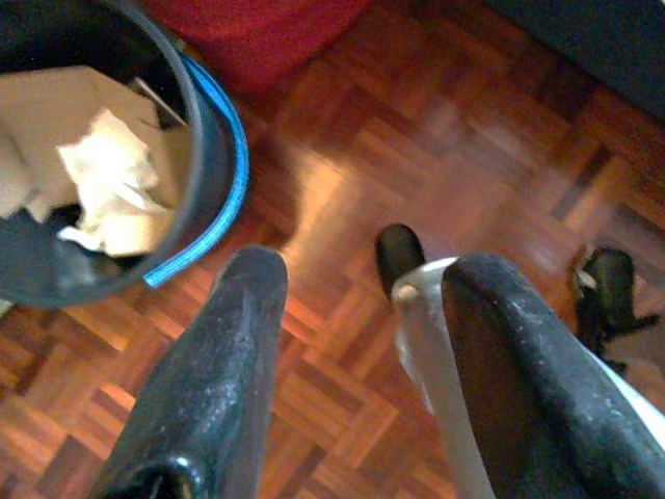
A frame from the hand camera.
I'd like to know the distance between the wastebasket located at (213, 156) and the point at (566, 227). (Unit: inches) 20.5 inches
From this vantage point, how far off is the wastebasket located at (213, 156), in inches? 16.1 inches
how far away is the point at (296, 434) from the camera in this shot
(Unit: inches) 26.6 inches
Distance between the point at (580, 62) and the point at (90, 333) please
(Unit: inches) 33.8 inches
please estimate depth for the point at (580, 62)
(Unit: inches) 23.0 inches
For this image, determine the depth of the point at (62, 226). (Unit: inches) 20.5 inches
